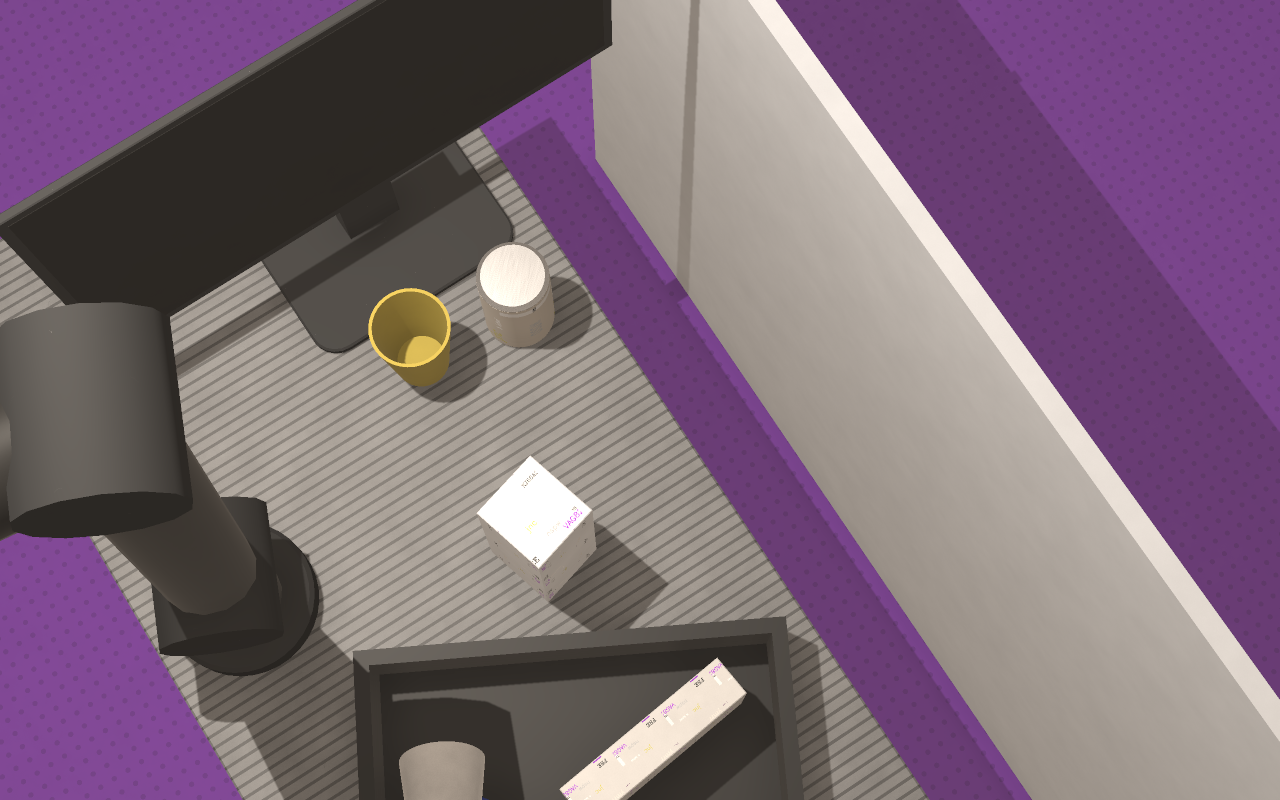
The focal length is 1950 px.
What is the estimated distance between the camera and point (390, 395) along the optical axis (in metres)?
1.836

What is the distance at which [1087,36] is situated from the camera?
2.727 meters

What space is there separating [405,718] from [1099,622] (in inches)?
25.10

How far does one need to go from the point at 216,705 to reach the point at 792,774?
20.61 inches

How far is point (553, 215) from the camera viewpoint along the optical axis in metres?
2.658

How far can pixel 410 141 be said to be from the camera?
1722mm

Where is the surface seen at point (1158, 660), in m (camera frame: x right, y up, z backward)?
(0.449, -0.226, -1.689)

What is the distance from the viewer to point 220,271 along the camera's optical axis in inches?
67.68

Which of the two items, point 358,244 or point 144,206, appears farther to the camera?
point 358,244

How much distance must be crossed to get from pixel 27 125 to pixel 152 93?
176mm

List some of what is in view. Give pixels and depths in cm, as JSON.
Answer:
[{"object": "box", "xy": [538, 528], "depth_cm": 161.6}]

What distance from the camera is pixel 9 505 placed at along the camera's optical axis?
1.111m

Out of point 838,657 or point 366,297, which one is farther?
point 838,657

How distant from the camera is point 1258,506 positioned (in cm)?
256.1

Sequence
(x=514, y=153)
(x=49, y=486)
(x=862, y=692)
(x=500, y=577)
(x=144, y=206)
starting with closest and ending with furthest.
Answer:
1. (x=49, y=486)
2. (x=144, y=206)
3. (x=500, y=577)
4. (x=862, y=692)
5. (x=514, y=153)

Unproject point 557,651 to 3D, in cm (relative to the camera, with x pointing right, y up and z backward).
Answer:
(-7.2, -22.1, -171.1)

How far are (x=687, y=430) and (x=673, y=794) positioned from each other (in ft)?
2.947

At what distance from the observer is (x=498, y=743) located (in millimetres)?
1753
